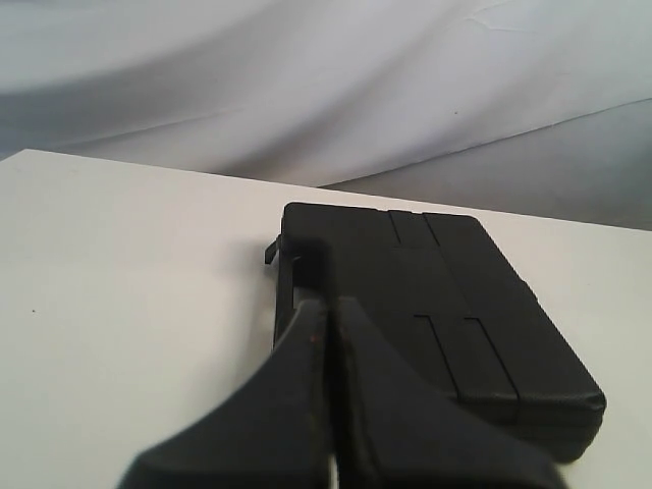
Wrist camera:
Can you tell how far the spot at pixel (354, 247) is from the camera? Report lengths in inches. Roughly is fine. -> about 18 inches
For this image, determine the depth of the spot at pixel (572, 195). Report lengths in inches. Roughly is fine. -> about 38 inches
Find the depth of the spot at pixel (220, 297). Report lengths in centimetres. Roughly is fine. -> about 46 centimetres
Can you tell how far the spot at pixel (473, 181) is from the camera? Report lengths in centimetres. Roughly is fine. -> about 96 centimetres
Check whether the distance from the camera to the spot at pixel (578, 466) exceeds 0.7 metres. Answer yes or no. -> no
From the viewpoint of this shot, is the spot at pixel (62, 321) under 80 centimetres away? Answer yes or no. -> yes
